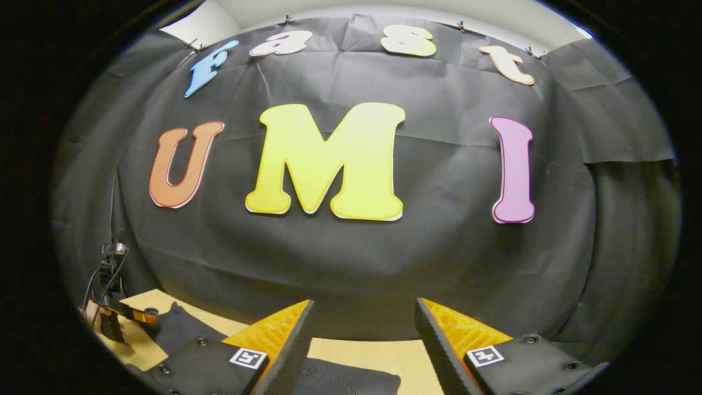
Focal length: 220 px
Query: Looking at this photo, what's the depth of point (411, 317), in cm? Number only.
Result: 44
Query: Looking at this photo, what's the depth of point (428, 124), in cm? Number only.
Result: 49
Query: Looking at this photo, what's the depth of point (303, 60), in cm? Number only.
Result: 55
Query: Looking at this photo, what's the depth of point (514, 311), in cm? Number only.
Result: 41
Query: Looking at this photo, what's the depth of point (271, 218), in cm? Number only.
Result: 46
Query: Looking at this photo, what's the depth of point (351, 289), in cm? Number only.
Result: 44
